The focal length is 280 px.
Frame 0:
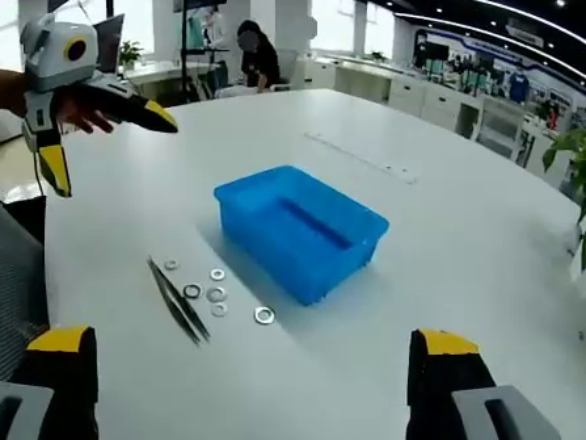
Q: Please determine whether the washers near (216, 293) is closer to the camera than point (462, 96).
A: yep
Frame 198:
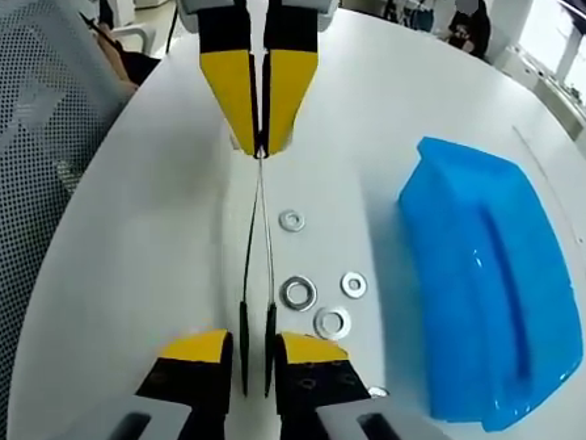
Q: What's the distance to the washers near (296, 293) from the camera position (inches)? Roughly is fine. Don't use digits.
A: six inches
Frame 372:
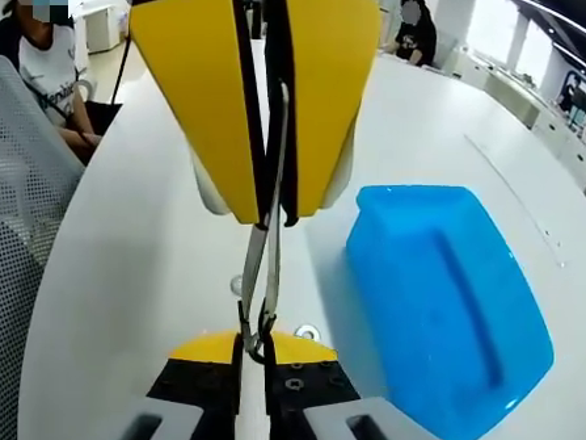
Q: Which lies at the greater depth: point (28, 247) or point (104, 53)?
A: point (104, 53)
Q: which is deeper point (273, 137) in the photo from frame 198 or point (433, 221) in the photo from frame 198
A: point (433, 221) in the photo from frame 198
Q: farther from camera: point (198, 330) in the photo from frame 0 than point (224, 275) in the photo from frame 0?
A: nope
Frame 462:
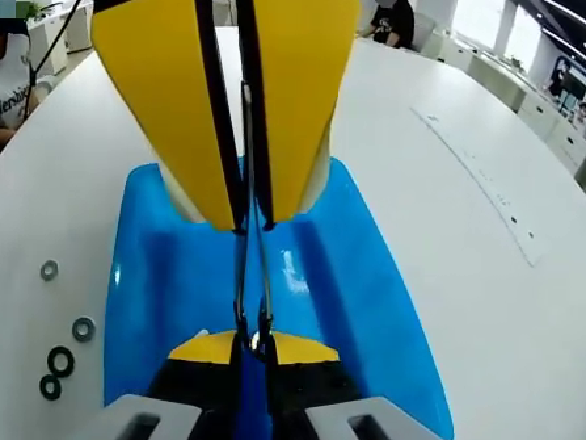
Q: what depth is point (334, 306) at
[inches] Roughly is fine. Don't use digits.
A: six inches
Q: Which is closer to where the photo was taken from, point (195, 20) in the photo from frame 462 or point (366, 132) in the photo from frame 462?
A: point (195, 20) in the photo from frame 462
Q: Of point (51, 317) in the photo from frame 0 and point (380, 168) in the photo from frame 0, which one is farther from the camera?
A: point (380, 168) in the photo from frame 0
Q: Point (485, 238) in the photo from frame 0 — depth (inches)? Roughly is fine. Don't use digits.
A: fifteen inches
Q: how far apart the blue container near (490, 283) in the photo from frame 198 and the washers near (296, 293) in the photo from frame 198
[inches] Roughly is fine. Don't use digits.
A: six inches
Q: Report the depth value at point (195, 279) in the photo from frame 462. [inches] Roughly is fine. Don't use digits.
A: six inches
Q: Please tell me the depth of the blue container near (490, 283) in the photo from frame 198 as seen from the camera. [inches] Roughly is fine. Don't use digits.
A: six inches
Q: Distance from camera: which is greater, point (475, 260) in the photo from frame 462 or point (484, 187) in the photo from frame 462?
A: point (484, 187) in the photo from frame 462
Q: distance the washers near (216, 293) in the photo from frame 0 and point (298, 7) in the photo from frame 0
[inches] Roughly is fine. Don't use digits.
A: one hundred eighty-seven inches
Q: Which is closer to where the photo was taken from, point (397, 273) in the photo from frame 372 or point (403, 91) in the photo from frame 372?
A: point (397, 273) in the photo from frame 372
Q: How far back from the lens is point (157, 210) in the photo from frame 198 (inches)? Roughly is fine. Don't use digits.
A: six inches
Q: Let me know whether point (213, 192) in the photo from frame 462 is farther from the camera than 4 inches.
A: nope
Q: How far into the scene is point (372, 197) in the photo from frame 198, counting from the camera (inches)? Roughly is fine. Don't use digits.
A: eight inches
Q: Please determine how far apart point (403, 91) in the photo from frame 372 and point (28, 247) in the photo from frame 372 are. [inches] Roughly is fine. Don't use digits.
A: twenty-six inches
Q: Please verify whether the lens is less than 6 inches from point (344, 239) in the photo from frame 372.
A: nope
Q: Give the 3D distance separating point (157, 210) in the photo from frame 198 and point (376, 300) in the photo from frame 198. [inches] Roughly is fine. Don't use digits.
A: five inches
